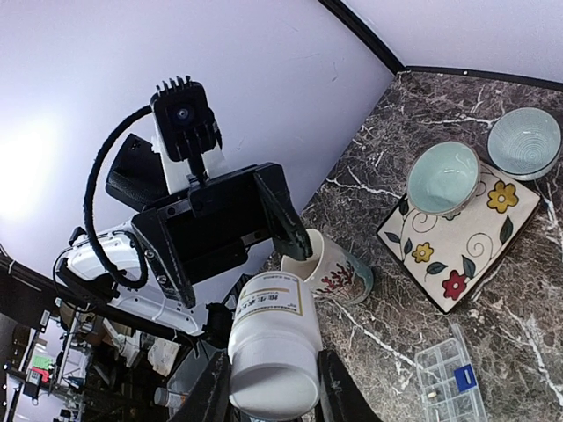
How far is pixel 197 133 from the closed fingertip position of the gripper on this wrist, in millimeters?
149

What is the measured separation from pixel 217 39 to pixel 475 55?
1.781 feet

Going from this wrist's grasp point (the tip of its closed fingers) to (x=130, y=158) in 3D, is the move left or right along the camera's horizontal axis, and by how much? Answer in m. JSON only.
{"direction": "left", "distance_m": 0.132}

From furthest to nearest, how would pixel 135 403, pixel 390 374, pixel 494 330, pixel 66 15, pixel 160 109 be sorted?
pixel 135 403, pixel 66 15, pixel 390 374, pixel 494 330, pixel 160 109

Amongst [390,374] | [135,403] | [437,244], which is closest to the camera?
[390,374]

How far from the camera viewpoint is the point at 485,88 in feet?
1.416

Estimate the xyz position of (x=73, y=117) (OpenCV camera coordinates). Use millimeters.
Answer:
(-449, -212, 553)

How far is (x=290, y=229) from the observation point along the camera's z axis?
0.171 meters

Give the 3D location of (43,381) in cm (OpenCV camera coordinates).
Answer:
(-250.4, 185.7, 225.3)

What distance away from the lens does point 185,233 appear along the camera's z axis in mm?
218

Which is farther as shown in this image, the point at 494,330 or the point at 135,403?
the point at 135,403

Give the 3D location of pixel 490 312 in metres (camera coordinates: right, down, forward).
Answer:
(0.274, 0.127, 0.298)

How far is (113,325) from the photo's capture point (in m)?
1.298

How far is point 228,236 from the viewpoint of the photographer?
0.231 meters

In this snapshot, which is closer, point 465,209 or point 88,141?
point 465,209

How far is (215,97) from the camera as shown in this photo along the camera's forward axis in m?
0.636

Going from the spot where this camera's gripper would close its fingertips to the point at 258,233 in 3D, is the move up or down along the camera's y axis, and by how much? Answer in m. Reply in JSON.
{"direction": "up", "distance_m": 0.035}

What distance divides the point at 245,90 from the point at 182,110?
1.695 ft

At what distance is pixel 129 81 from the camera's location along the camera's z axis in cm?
56.5

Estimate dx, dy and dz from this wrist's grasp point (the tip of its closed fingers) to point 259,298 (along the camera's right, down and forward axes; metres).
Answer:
(-0.005, -0.020, 0.015)

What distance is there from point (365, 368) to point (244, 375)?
1.352 ft

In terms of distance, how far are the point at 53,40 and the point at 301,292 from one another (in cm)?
73.1

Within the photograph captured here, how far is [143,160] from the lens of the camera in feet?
0.858

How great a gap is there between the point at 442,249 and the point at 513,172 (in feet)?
0.501

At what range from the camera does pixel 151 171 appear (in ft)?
0.869

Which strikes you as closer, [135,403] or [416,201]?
[416,201]

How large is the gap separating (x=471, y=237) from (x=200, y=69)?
0.610 m
